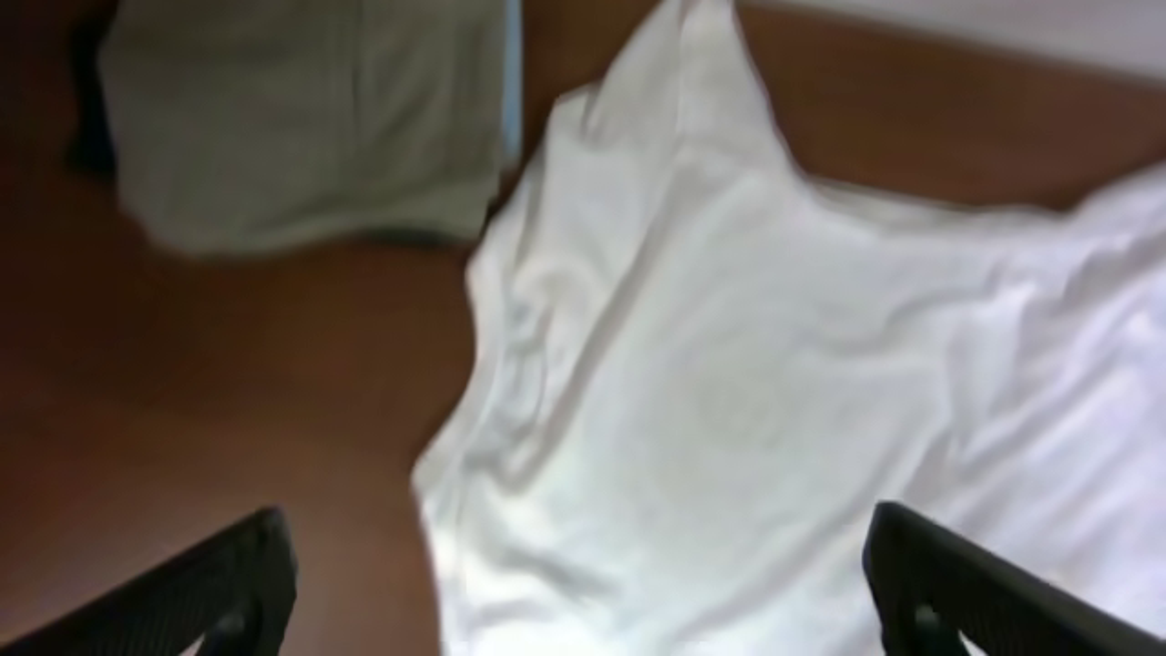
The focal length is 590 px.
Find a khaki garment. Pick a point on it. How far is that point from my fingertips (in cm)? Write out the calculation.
Where the fingertips would meet: at (579, 539), depth: about 9.5 cm
Khaki garment: at (301, 117), depth: about 41.0 cm
Ahead = object depth - fingertip depth = 41.0 - 9.5 = 31.5 cm
Right of the fingertips: about -19.7 cm
Down from the fingertips: about -18.2 cm
Distance = sqrt(ahead^2 + right^2 + down^2) = sqrt(31.5^2 + (-19.7)^2 + (-18.2)^2) = 41.4 cm
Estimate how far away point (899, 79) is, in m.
0.46
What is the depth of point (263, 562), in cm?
8.7
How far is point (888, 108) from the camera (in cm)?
45.9
